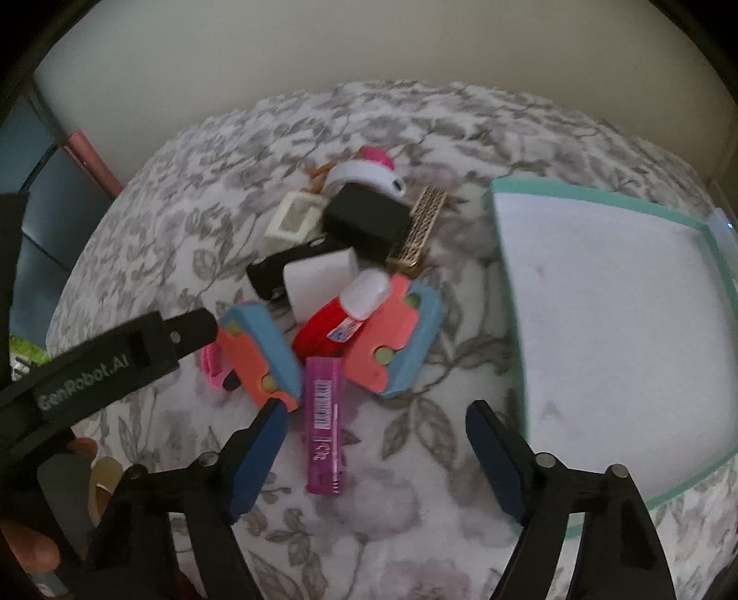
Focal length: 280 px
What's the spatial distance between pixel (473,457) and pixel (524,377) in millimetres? About 54 mm
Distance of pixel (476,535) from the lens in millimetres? About 121 mm
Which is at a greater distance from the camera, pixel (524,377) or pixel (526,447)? Pixel (524,377)
